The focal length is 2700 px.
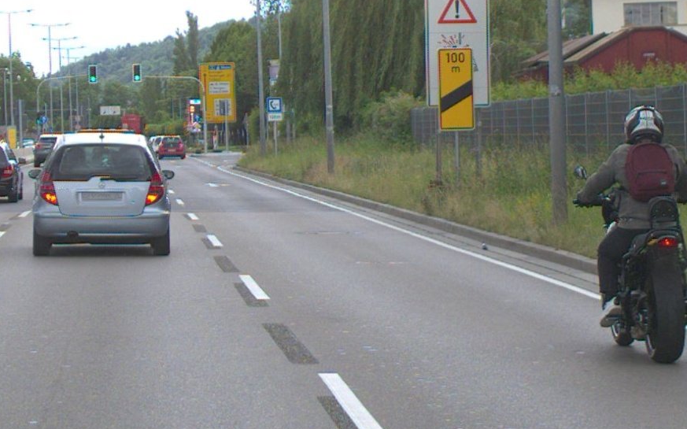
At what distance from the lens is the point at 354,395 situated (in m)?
15.6

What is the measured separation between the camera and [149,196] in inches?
1306

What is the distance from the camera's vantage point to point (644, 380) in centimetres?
1691

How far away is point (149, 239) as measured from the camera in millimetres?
33474

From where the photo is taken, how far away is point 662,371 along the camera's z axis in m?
17.5

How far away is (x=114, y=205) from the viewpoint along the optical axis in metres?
33.2
